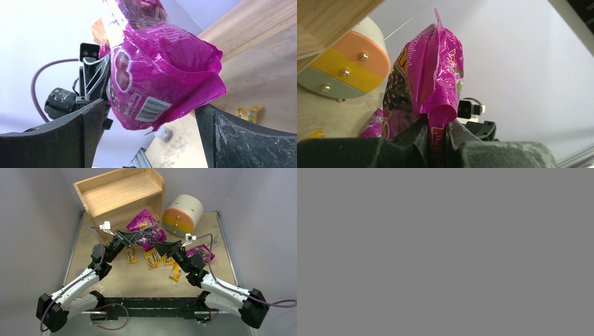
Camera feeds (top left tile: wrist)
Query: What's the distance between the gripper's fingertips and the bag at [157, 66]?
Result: 5.2 centimeters.
